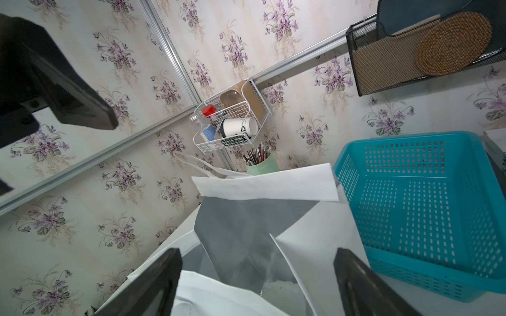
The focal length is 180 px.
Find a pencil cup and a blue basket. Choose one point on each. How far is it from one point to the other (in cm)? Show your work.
Pencil cup: pixel (267, 167), depth ~ 59.1 cm
Blue basket: pixel (424, 194), depth ~ 42.2 cm
Difference across the image ~ 36.4 cm
Depth difference = 59.1 - 42.2 = 16.9 cm
Straight-line distance = sqrt(difference across the image**2 + depth difference**2) = sqrt(36.4**2 + 16.9**2) = 40.1 cm
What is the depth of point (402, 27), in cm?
35.8
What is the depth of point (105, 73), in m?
0.661
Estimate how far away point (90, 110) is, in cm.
12.6
